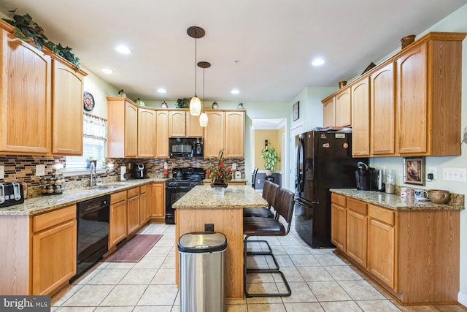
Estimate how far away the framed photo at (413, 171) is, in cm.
231.8
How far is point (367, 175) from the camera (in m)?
2.787
